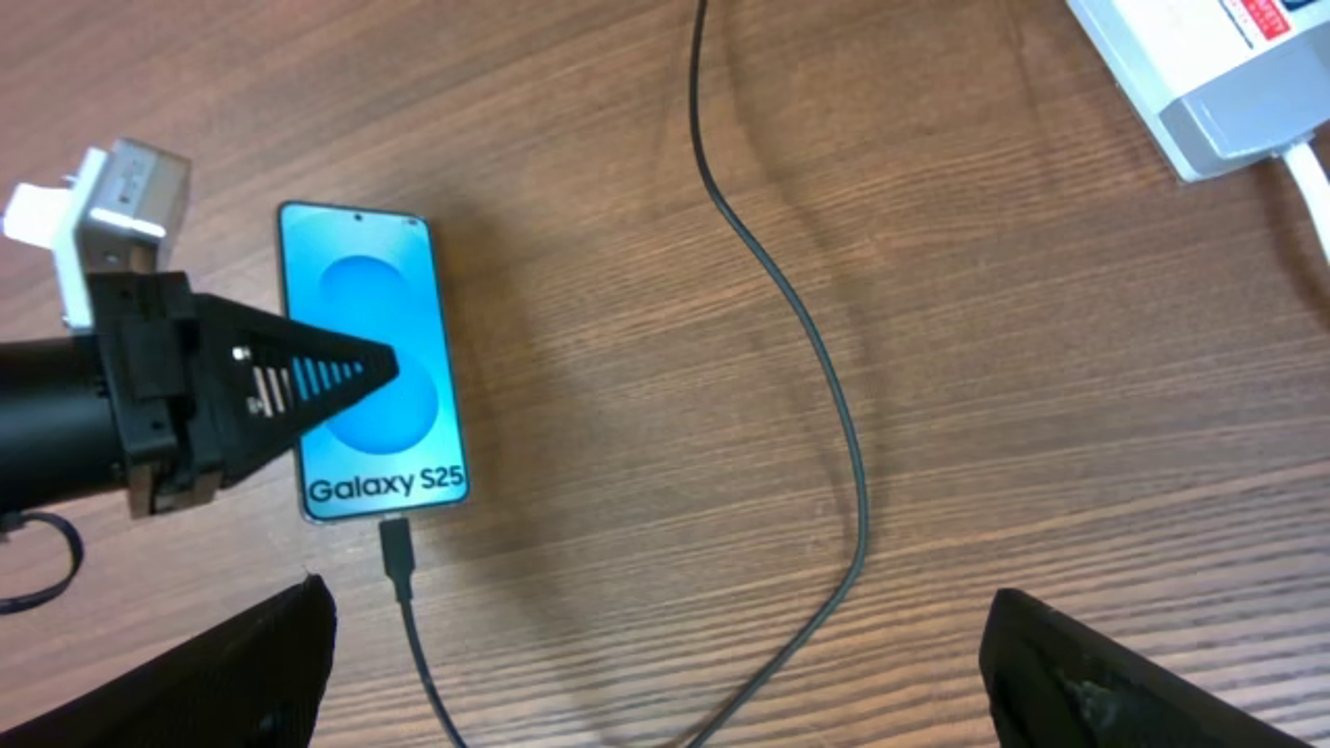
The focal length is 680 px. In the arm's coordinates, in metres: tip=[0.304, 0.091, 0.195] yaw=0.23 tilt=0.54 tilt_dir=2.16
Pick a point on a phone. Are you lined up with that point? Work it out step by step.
Phone: at (381, 460)
Spot straight below the gripper: (759, 487)
Offset right in the picture ≈ -0.157 m
Offset up in the picture ≈ 0.012 m
Picture right, in the arm's axes = (cos(yaw), sin(yaw)) = (cos(0.23), sin(0.23)) = (0.974, 0.228)
Picture up, in the arm's axes = (-sin(yaw), cos(yaw)) = (-0.228, 0.974)
Move = offset right · picture right + offset up · picture up = -0.157 · (0.974, 0.228) + 0.012 · (-0.228, 0.974) = (-0.156, -0.024) m
Target = tip + move = (0.304, 0.091) + (-0.156, -0.024) = (0.148, 0.067) m
Length of the move = √((-0.156)² + (-0.024)²) = 0.158 m
Lined up (within 0.02 m)? 0.158 ≥ 0.02, so no
